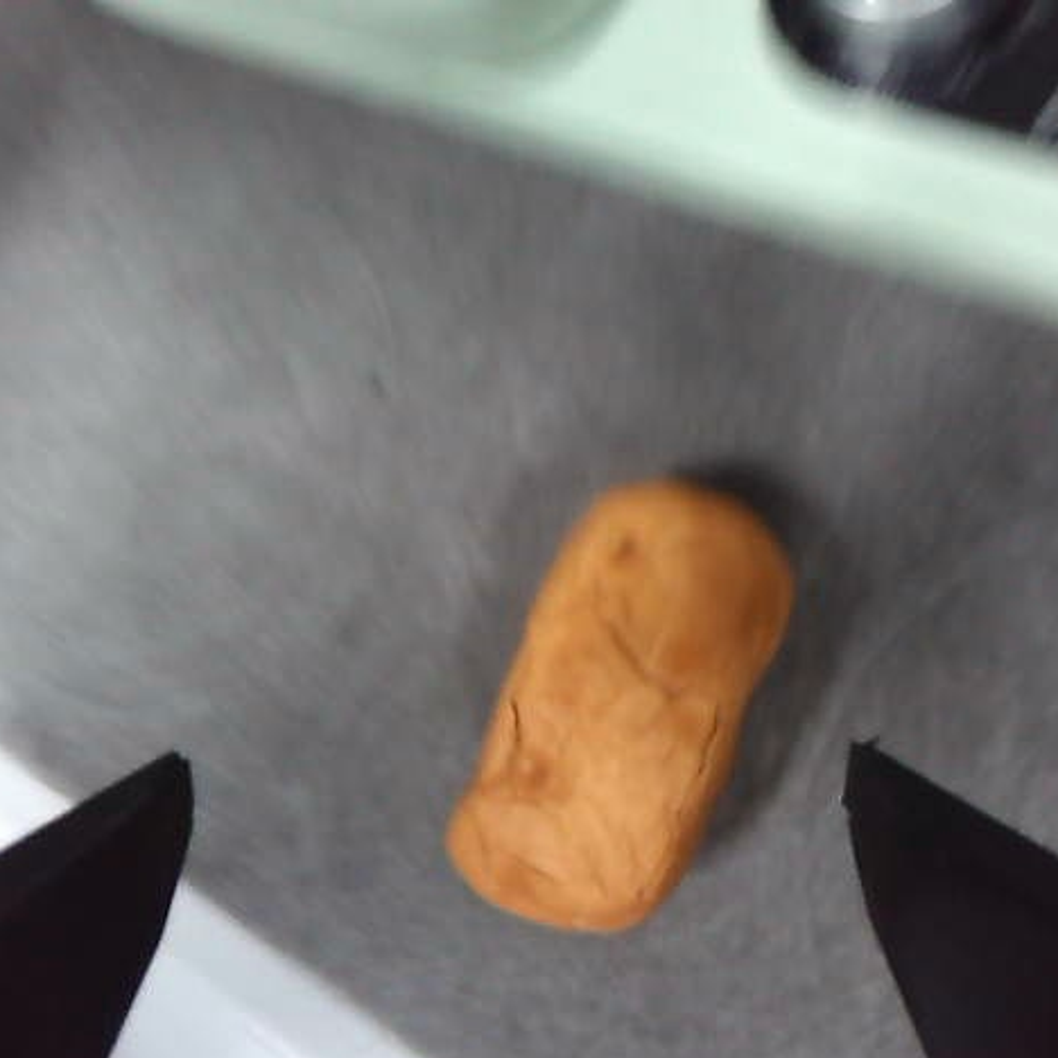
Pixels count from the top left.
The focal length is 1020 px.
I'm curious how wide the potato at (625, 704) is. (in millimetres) 44
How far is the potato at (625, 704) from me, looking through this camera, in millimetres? 185
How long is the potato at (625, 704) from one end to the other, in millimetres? 91
